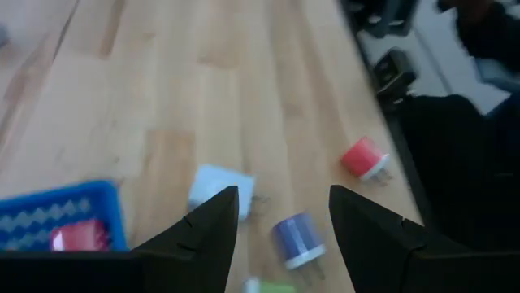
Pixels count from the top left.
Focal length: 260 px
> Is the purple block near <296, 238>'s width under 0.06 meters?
yep
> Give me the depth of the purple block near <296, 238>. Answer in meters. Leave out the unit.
0.194
